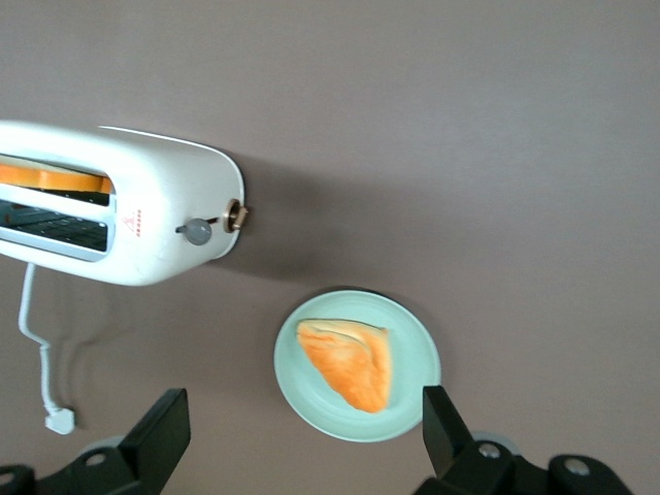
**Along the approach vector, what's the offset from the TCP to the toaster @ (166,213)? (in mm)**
~189 mm

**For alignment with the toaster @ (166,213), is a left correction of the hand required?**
yep

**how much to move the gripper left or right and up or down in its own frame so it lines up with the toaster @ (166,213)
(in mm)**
134 mm to the left, 59 mm up

